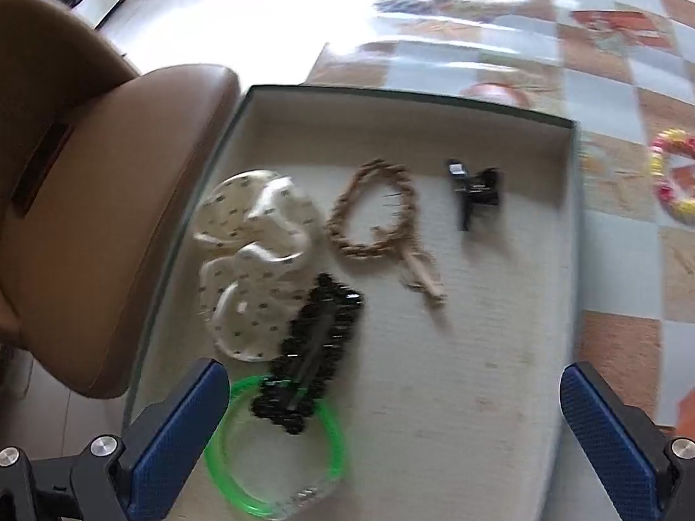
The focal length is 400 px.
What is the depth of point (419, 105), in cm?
22.9
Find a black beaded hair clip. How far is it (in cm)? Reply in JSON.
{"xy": [292, 387], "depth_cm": 16.9}
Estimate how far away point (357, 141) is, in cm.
24.8
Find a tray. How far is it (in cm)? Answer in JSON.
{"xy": [446, 399], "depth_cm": 18.8}
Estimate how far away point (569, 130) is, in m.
0.212
